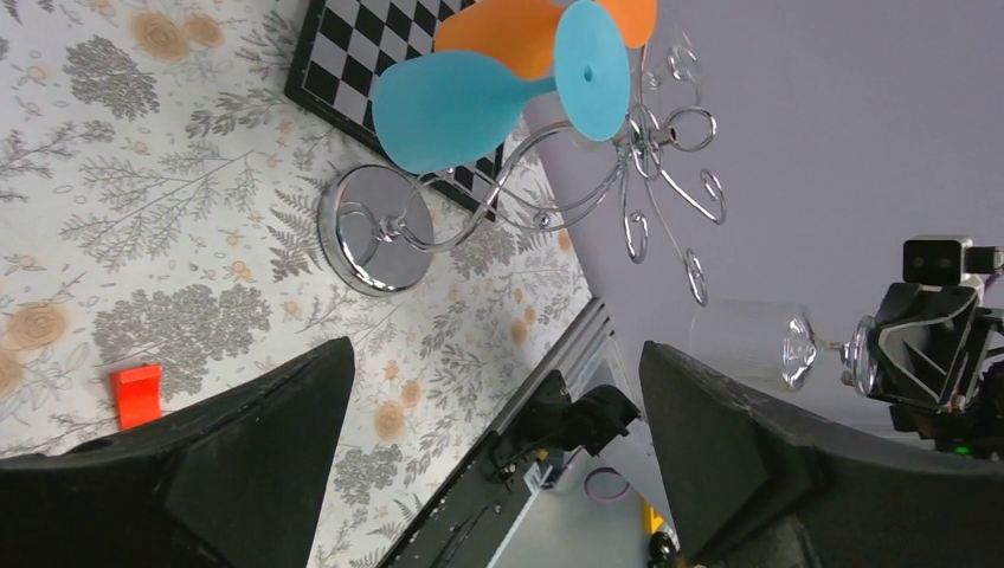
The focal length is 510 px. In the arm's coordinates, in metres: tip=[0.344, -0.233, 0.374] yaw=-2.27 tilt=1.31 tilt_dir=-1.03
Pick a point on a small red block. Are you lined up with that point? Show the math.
Small red block: pixel (134, 381)
Going straight down, the gripper lands at: (123, 397)
Offset right in the image ≈ 0.002 m
Offset up in the image ≈ 0.011 m
Image right, in the arm's axes = (cos(yaw), sin(yaw)) = (cos(-2.27), sin(-2.27)) = (-0.644, -0.765)
Image up, in the arm's axes = (-sin(yaw), cos(yaw)) = (0.765, -0.644)
Move = offset right × image right + offset up × image up = 0.002 × (-0.644, -0.765) + 0.011 × (0.765, -0.644) = (0.007, -0.009) m
Goal = tip + move = (0.344, -0.233) + (0.007, -0.009) = (0.351, -0.242) m
Distance to move = √(0.007² + (-0.009)²) = 0.011 m
Lined up (within 0.02 m)? 0.011 < 0.02, so yes
